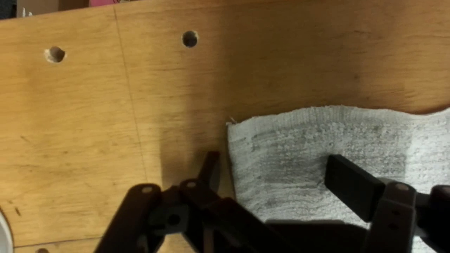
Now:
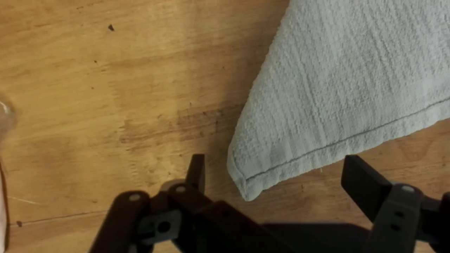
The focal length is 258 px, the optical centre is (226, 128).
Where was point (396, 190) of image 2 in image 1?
on the gripper
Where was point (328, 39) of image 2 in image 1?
out of view
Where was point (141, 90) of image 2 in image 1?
out of view
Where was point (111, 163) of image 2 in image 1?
out of view
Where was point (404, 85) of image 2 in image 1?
out of view
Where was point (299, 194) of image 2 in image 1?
out of view
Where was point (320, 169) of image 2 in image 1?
out of view
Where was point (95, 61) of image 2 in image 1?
out of view
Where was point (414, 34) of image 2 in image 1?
out of view
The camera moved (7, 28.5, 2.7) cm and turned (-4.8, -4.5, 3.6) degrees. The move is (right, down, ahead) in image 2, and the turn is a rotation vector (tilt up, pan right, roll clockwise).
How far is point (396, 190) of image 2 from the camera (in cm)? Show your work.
Same point in image 1: it moves with the camera, so can't triangulate
Depth: about 11.4 cm
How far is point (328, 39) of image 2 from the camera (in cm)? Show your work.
Same point in image 1: out of view, so can't triangulate
Depth: about 16.7 cm
